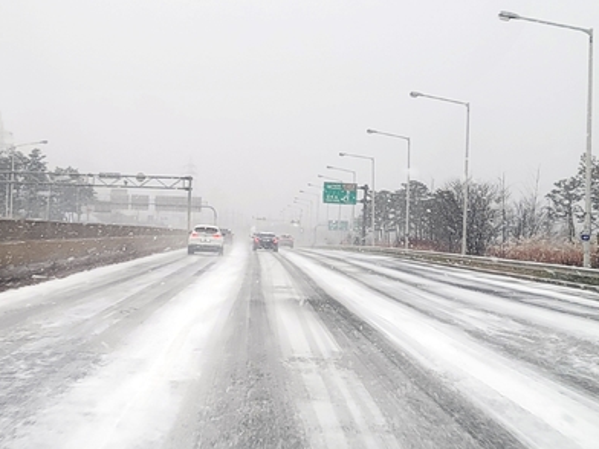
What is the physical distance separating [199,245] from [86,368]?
29092 millimetres

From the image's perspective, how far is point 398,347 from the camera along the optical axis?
7.05 meters

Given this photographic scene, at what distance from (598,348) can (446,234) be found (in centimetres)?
4872

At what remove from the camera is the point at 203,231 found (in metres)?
34.9

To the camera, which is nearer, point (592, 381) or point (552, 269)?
point (592, 381)

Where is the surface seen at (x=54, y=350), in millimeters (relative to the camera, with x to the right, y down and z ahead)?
(-2712, 1393, 6229)

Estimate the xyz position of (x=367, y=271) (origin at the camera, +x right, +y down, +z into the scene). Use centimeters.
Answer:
(266, 188, 2368)

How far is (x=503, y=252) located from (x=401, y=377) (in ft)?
107

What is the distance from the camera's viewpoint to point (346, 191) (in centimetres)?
6554

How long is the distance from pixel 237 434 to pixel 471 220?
1849 inches

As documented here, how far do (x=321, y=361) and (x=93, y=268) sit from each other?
52.5ft

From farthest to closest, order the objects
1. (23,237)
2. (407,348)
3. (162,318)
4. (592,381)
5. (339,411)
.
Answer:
(23,237)
(162,318)
(407,348)
(592,381)
(339,411)

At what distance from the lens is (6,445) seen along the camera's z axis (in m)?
3.42

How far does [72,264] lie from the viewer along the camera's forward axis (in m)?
18.5

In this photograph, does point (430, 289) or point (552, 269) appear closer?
point (430, 289)

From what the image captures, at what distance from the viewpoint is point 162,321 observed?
8.47 metres

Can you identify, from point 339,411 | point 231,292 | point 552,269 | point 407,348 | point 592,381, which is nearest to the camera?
point 339,411

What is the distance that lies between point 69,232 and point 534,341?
16.4m

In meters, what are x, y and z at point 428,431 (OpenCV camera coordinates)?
(0.87, 1.41, 4.04)

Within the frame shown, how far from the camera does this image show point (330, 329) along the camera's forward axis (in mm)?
8334

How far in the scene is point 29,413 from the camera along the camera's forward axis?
13.3 ft

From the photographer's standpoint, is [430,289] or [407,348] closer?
[407,348]

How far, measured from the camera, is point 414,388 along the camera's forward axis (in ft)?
16.9
